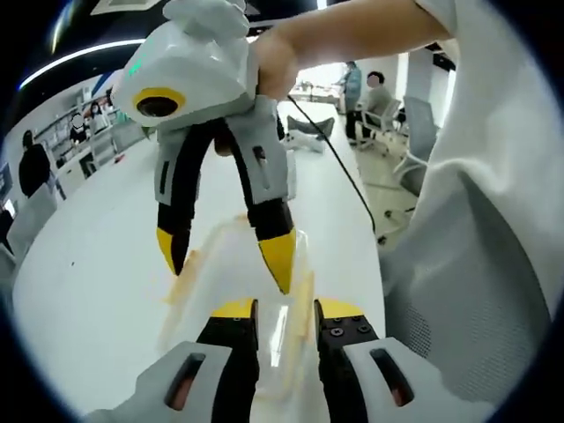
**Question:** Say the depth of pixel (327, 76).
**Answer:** Close to 305.4 cm.

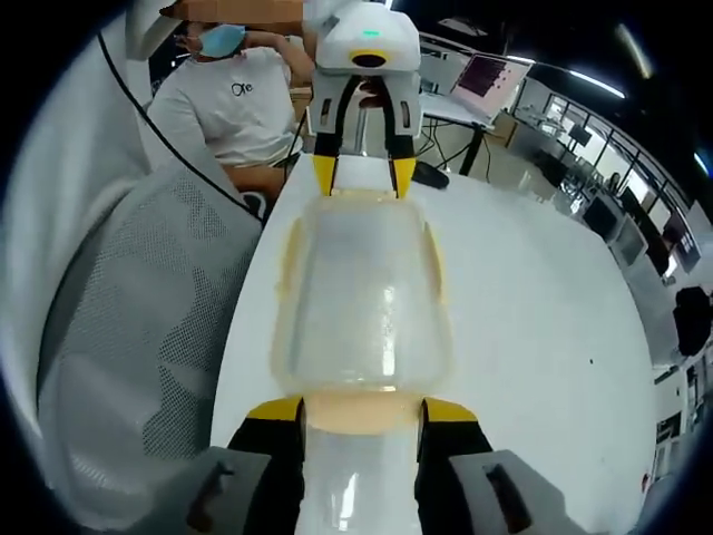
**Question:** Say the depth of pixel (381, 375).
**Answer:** Close to 16.5 cm.

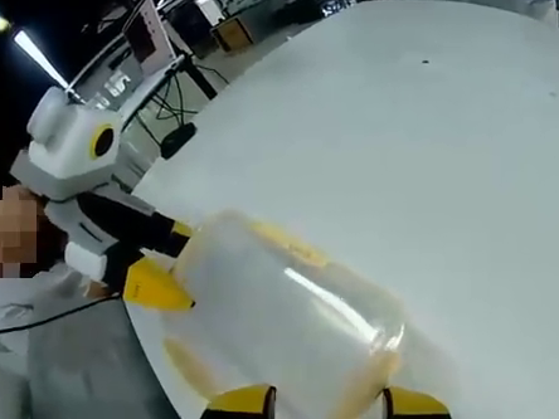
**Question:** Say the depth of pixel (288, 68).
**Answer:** Close to 53.6 cm.

